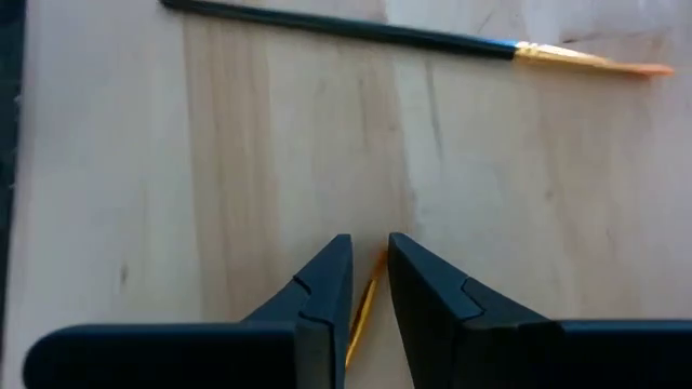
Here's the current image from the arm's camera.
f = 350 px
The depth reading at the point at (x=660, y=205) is 9.8 cm.
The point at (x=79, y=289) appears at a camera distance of 11.1 cm.
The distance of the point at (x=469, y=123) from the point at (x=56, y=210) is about 13.7 cm.
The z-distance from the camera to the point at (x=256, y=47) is 11.7 cm.
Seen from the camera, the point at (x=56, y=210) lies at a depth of 11.6 cm.
